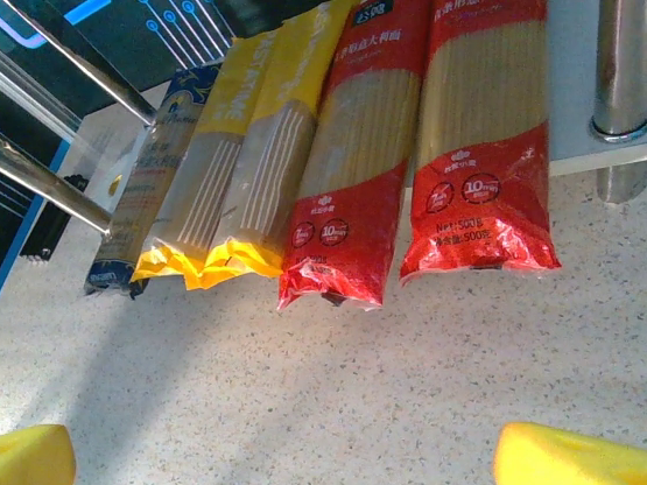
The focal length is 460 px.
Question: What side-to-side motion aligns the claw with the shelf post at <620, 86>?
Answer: Right: 0.176 m.

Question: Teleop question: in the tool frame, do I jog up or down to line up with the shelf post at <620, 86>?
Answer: Up.

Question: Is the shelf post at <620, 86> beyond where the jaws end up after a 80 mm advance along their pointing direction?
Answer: Yes.

